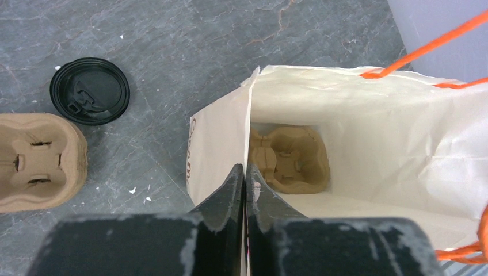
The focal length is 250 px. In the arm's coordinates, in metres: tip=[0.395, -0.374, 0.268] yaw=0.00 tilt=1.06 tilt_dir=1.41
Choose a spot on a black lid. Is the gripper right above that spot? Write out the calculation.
Black lid: pixel (90, 91)
Spot straight below the gripper: (201, 175)
Error right in the picture ≈ -0.157 m
Error up in the picture ≈ 0.114 m
Picture right, in the arm's axes = (cos(yaw), sin(yaw)) = (cos(0.00), sin(0.00)) = (1.000, 0.000)
Picture up, in the arm's axes = (-sin(yaw), cos(yaw)) = (0.000, 1.000)
Move = error right × picture right + error up × picture up = -0.157 × (1.000, 0.000) + 0.114 × (0.000, 1.000) = (-0.157, 0.114) m
Goal = tip + move = (0.395, -0.374) + (-0.157, 0.114) = (0.238, -0.260) m
Length of the move = √((-0.157)² + 0.114²) = 0.194 m
Lined up (within 0.02 m)? 0.194 ≥ 0.02, so no
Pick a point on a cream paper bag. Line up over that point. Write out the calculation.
Cream paper bag: pixel (390, 181)
Spot straight below the gripper: (201, 175)
Error right in the picture ≈ 0.188 m
Error up in the picture ≈ -0.010 m
Picture right, in the arm's axes = (cos(yaw), sin(yaw)) = (cos(0.00), sin(0.00)) = (1.000, 0.000)
Picture up, in the arm's axes = (-sin(yaw), cos(yaw)) = (0.000, 1.000)
Move = error right × picture right + error up × picture up = 0.188 × (1.000, 0.000) + (-0.010) × (0.000, 1.000) = (0.188, -0.010) m
Goal = tip + move = (0.395, -0.374) + (0.188, -0.010) = (0.583, -0.384) m
Length of the move = √(0.188² + (-0.010)²) = 0.188 m
Lined up to begin with (within 0.02 m)? 0.188 ≥ 0.02, so no
